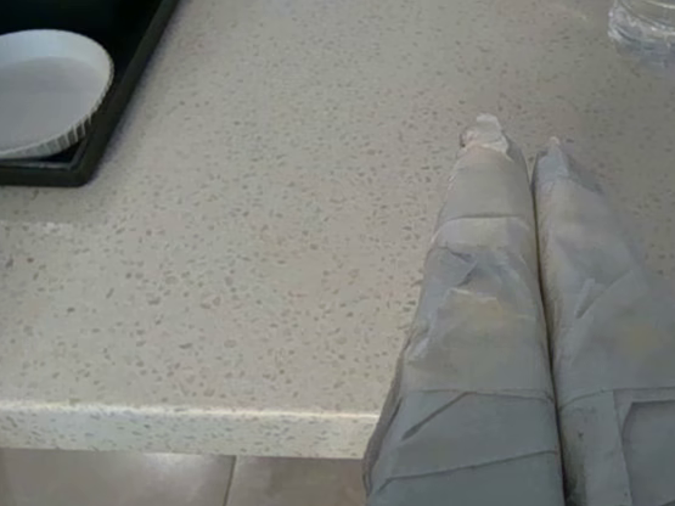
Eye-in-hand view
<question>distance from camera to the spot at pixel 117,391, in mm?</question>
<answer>318 millimeters.</answer>
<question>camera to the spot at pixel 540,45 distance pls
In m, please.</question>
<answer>0.422 meters.</answer>
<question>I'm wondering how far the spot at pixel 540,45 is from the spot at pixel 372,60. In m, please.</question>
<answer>0.093 meters.</answer>
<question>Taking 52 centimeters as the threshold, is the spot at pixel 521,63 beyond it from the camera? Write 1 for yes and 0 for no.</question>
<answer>0</answer>
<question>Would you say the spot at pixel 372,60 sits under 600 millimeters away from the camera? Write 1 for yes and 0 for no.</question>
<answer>1</answer>
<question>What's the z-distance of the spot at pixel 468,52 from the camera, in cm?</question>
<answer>42.2 centimeters.</answer>
